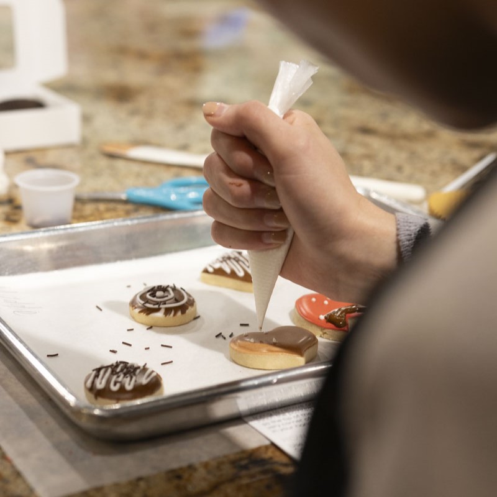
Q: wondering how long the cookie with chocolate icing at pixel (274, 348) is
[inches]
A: ~2.6 inches
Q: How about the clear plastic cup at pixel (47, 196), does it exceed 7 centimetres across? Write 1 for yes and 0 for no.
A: 0
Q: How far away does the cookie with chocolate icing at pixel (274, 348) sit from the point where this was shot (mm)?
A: ~935 millimetres
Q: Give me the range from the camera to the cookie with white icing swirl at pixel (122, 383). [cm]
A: ~85.3 centimetres
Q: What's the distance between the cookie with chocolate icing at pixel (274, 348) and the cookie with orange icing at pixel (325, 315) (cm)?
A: ~7.5 centimetres
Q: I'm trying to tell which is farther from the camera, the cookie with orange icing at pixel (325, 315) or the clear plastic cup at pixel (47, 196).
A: the clear plastic cup
